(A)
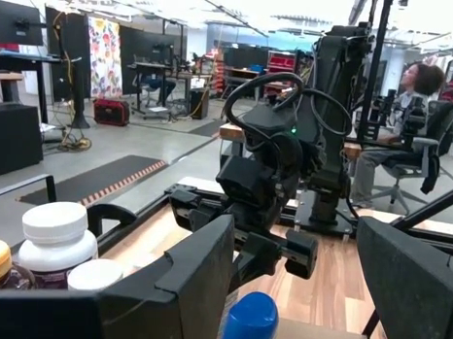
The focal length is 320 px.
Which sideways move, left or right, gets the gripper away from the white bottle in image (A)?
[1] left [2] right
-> 2
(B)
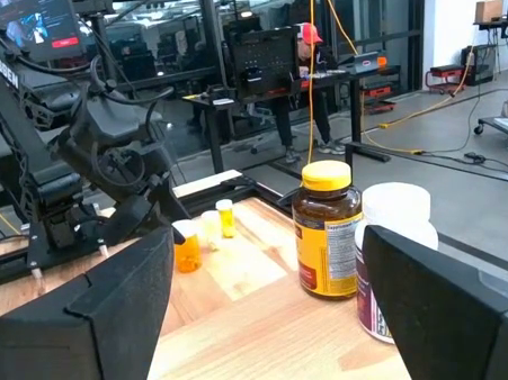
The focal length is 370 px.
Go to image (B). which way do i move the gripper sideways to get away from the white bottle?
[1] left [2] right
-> 1
